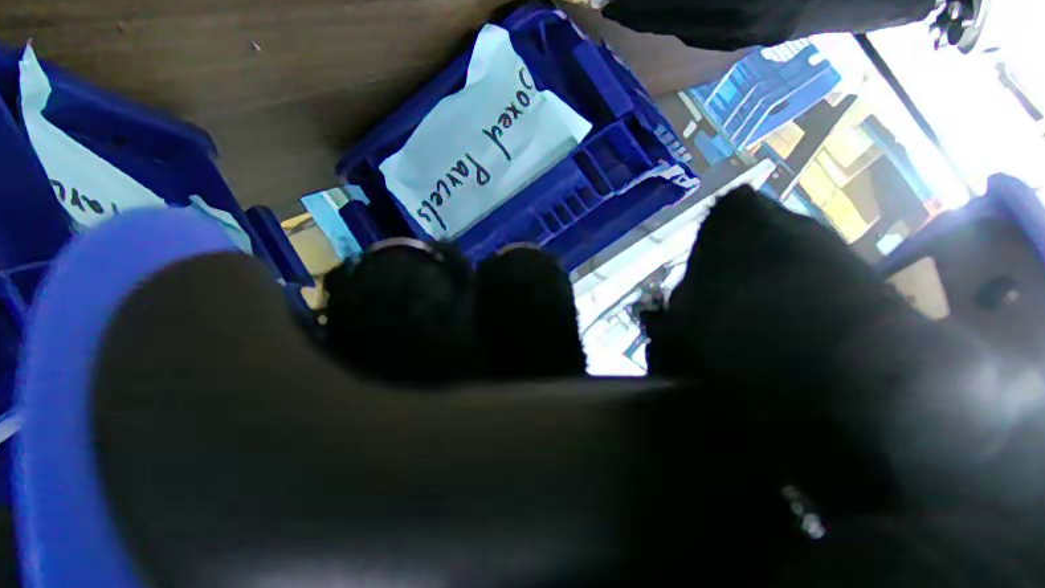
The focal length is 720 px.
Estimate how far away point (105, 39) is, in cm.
29.5
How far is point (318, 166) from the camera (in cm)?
51.5
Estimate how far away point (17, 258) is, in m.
0.20
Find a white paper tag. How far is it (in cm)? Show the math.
Pixel: (501, 130)
Edge pixels: (400, 203), (534, 83)
Span in the image = √((534 - 400)² + (203 - 83)²) = 180 px
Actual span ≈ 12.6 cm
Depth = focal length × actual span / span in the image = 720 × 12.6 / 180 = 50.4 cm
